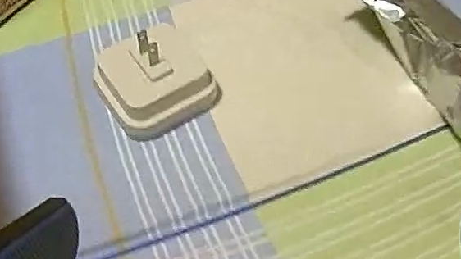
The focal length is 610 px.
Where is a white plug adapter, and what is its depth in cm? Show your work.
Pixel: (157, 82)
Endpoints: (106, 105), (201, 57)
Span in the image = √((201 − 106)² + (105 − 57)²) = 106 px
Physical span ≈ 6.5 cm
Distance from the camera = focal length × physical span ÷ span in the image = 610 × 6.5 ÷ 106 = 37.4 cm
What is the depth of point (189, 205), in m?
0.333
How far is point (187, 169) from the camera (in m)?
0.349
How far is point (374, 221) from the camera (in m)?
0.328
